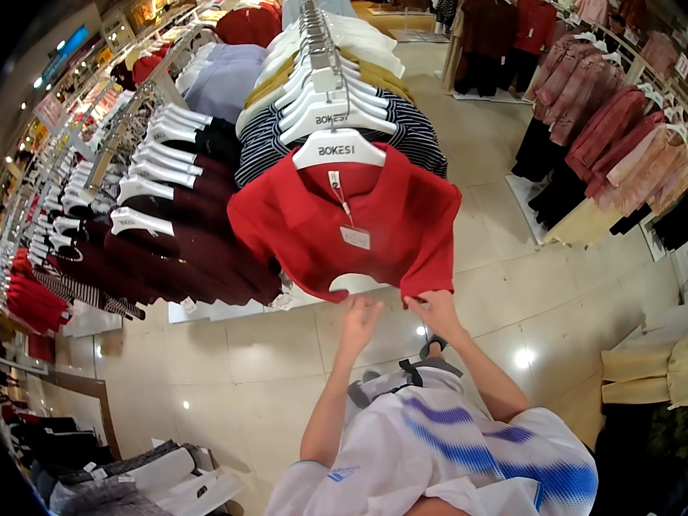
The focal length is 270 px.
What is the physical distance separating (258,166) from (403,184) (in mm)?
259

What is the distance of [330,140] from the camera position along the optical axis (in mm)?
333

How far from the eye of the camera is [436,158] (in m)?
0.455

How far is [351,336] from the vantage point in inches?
18.32

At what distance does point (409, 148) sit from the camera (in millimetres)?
434

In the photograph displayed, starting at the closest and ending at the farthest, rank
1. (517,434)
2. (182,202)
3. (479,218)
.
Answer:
1. (517,434)
2. (182,202)
3. (479,218)

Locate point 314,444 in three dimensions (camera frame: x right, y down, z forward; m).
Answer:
(-0.061, 0.338, 0.393)

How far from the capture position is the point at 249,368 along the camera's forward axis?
1.450 m

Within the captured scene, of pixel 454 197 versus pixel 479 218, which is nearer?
pixel 454 197

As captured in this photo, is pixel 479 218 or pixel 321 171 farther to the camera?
pixel 479 218

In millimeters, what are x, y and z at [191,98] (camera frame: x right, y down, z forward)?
(-506, -508, 632)

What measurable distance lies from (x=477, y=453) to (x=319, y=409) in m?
0.309

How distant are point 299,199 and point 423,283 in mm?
273

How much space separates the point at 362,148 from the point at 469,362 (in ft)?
1.293

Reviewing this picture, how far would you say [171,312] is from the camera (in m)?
1.572

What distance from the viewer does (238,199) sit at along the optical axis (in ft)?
1.350

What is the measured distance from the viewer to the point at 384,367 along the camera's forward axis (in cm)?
134.8

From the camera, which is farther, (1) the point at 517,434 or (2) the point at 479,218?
(2) the point at 479,218

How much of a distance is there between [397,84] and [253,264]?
1.726 feet

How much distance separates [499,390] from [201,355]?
5.565 feet

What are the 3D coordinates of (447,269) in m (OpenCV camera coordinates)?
(0.203, 0.023, 0.493)

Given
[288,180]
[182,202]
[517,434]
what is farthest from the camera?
[182,202]

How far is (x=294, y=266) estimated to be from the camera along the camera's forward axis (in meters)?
0.617
